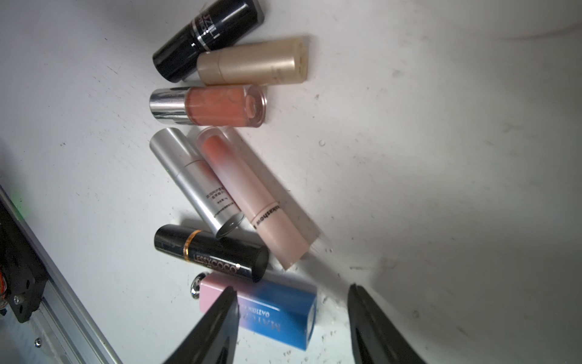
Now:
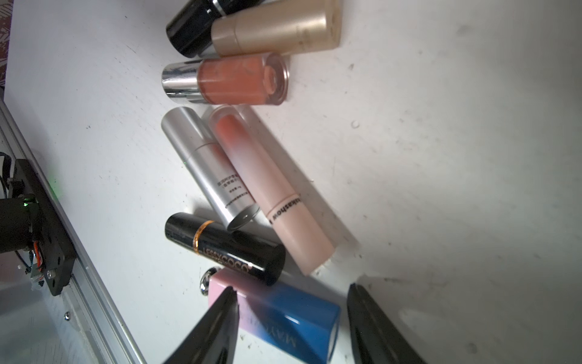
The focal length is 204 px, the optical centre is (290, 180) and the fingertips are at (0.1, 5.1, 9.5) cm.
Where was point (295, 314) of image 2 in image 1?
[279, 305]
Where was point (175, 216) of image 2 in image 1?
[163, 228]
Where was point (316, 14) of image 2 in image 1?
[286, 57]
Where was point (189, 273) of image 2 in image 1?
[177, 281]
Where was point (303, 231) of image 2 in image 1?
[283, 233]
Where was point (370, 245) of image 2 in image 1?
[338, 240]
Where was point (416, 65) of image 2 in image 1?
[365, 97]
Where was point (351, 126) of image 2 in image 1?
[319, 145]
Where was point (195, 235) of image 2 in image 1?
[185, 244]
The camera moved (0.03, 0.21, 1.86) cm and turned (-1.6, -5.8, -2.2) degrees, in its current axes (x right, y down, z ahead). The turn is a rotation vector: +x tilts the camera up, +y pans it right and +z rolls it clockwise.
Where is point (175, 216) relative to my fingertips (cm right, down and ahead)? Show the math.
Match in image 1: (163, 228)
Lens distortion: small
With the camera's turn undone = (163, 228) rotated by (1.6, 5.8, 2.2) degrees = (189, 215)
Shift in x = 189 − 175 = 14 px
Pixels from centre = 189 − 290 = -101 px
Depth = (focal length × move right − pixels from centre × move ahead) ÷ shift = (204 × 0.03 − (-101) × 1.86) ÷ 14 = (6.12 − (-187.86)) ÷ 14 = 193.98 ÷ 14 = 13.9 cm
Right of the camera ≈ -7.9 cm
Down from the camera ≈ 2.3 cm
From the fingertips = (right, down, depth) − fingertips = (-7.9, 2.3, 13.9) − (0.1, 5.1, 9.5) = (-8.0, -2.8, 4.4) cm
Between the fingers? no
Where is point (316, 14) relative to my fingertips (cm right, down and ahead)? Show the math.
Match in image 1: (286, 57)
Lens distortion: small
With the camera's turn undone = (286, 57) rotated by (1.6, 5.8, 2.2) degrees = (312, 49)
Shift in y = 49 − 14 = 35 px
Pixels from centre = 49 − 180 = -131 px
Depth = (focal length × move down − pixels from centre × move ahead) ÷ shift = (204 × 0.21 − (-131) × 1.86) ÷ 35 = (42.84 − (-243.66)) ÷ 35 = 286.5 ÷ 35 = 8.2 cm
Right of the camera ≈ 1.0 cm
Down from the camera ≈ -6.2 cm
From the fingertips = (right, down, depth) − fingertips = (1.0, -6.2, 8.2) − (0.1, 5.1, 9.5) = (0.9, -11.3, -1.3) cm
Between the fingers? no
